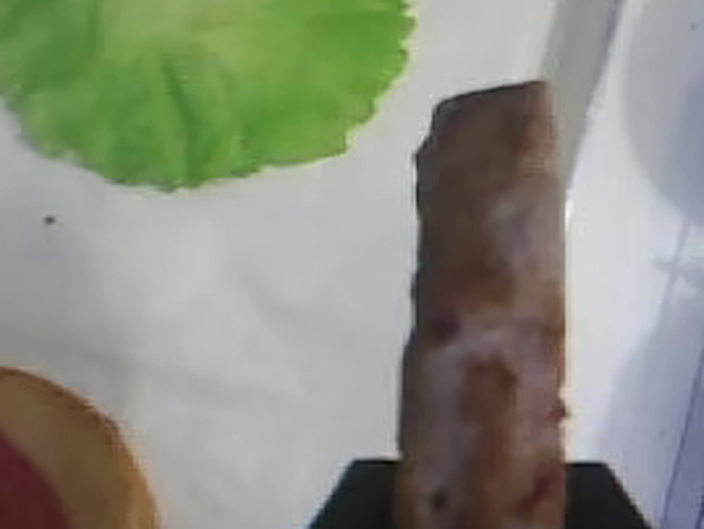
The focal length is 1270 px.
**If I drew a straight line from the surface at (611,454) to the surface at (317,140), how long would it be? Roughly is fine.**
4 inches

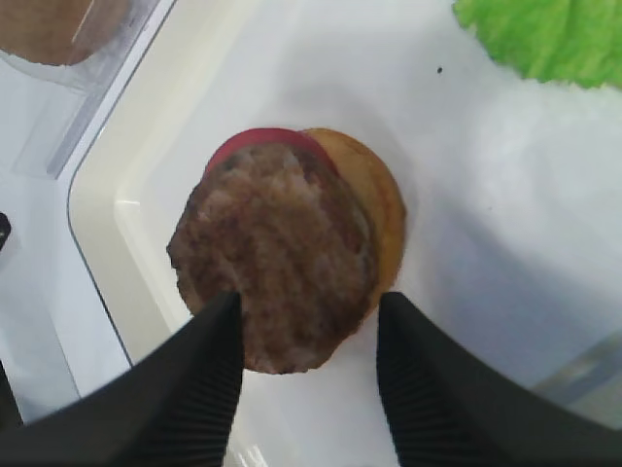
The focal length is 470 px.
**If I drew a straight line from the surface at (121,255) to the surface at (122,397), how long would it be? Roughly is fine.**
9 inches

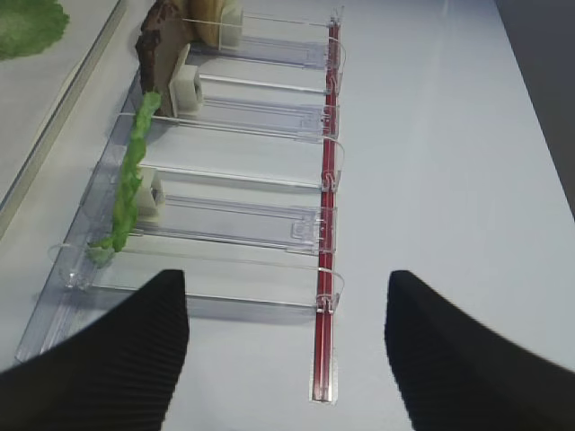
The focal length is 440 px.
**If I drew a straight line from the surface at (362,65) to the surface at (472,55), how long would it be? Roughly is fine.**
5 inches

